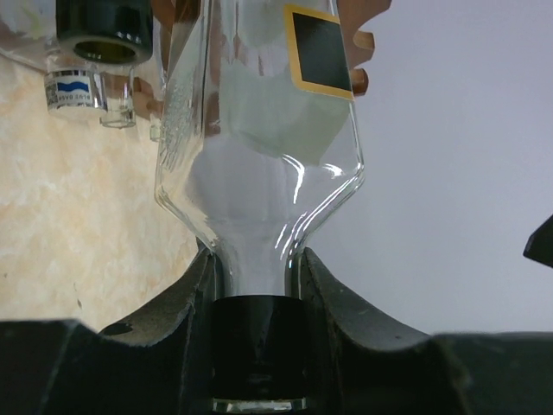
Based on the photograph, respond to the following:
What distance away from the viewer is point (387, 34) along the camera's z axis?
0.540 metres

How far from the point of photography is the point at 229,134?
11.9cm

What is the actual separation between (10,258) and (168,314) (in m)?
0.211

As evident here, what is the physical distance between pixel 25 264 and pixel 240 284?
0.204m

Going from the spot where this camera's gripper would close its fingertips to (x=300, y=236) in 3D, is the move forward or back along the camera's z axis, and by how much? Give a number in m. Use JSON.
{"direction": "back", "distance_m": 0.025}

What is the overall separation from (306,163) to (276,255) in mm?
31

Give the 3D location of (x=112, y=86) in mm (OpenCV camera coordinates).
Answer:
(-142, -105, 315)

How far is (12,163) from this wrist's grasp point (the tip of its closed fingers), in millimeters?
201

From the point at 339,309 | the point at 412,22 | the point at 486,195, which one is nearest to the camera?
the point at 339,309

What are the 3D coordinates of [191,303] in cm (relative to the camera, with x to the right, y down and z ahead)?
(-2.1, 2.3, 8.9)

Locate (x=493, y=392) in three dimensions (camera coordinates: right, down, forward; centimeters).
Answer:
(1.8, 1.6, 3.2)

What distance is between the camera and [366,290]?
0.657 meters

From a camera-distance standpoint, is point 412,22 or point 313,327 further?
point 412,22

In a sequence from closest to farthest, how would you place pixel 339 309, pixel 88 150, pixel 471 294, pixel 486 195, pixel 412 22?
1. pixel 339 309
2. pixel 88 150
3. pixel 412 22
4. pixel 486 195
5. pixel 471 294

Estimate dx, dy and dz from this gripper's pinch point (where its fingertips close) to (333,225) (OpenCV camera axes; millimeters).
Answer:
(102, 10, 481)

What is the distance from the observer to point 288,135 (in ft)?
0.406

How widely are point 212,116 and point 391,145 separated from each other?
0.509m

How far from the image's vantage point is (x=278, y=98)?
12.7cm

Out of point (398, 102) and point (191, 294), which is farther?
point (398, 102)

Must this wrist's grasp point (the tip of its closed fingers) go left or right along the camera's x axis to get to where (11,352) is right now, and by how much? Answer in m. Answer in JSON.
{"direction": "left", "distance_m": 0.017}

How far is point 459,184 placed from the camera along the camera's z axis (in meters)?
0.595

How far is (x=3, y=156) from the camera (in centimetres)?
23.5

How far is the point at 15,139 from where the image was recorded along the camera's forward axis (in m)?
0.246

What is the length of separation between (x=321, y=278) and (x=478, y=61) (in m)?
0.564

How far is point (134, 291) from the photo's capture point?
1.244 ft

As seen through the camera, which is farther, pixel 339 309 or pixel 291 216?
pixel 291 216

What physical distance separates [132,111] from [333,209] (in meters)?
0.260
